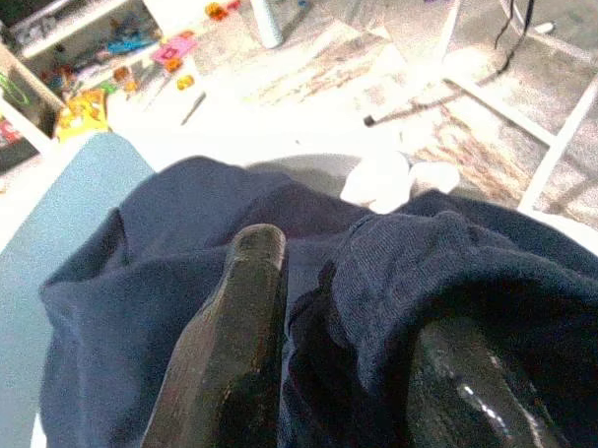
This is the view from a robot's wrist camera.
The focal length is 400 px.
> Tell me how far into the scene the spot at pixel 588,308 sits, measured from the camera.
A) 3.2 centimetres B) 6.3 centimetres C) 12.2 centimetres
B
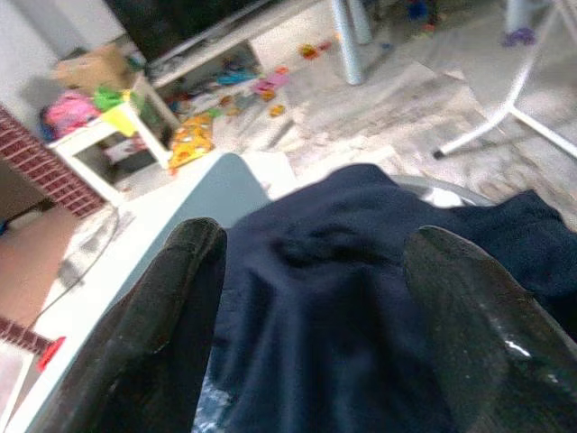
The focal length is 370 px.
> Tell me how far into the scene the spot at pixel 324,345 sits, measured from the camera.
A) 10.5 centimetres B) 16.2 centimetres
B
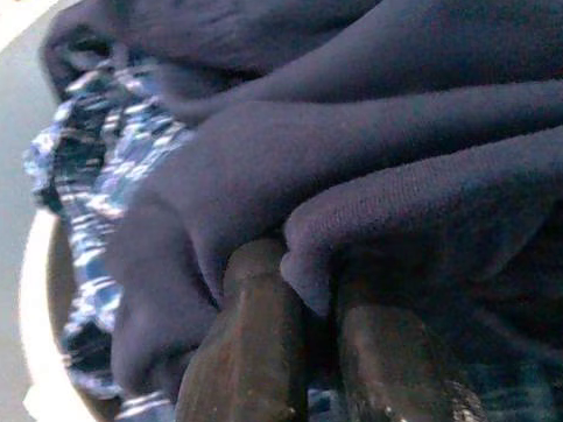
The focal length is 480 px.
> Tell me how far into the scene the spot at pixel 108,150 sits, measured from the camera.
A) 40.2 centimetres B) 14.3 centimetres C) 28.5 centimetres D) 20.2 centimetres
D
